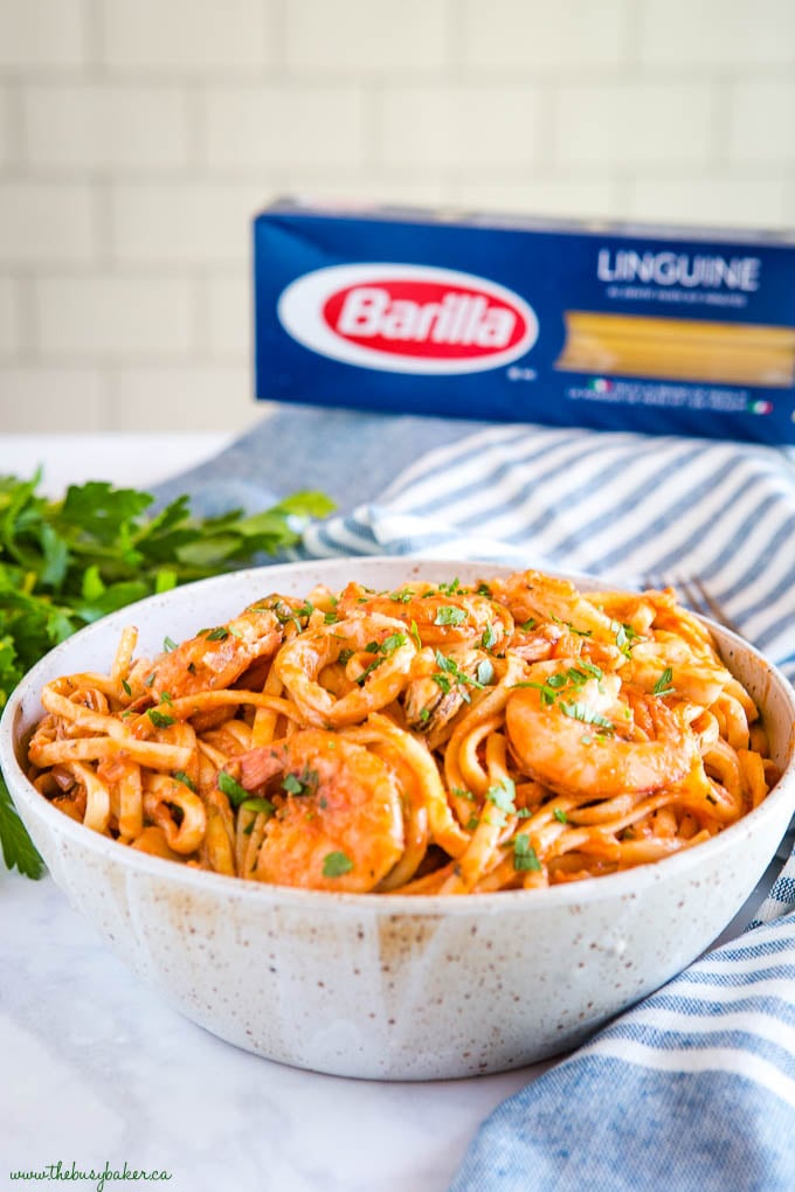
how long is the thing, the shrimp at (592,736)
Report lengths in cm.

5.0

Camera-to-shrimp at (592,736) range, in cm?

48.9

